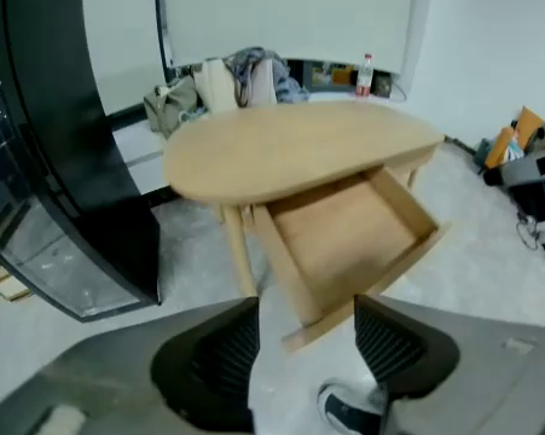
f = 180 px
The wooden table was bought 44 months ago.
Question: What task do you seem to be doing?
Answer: I seem to be opening or closing the drawer of a wooden table.

Question: How far off is the spot at (403,46) from whoever took this picture?
Answer: roughly 0.868 m

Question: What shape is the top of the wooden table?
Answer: An oval with rounded ends

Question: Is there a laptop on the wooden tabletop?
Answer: No, there is no laptop on the tabletop.

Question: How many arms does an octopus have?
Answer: Eight arms

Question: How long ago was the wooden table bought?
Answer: The wooden table was bought 44 months ago.

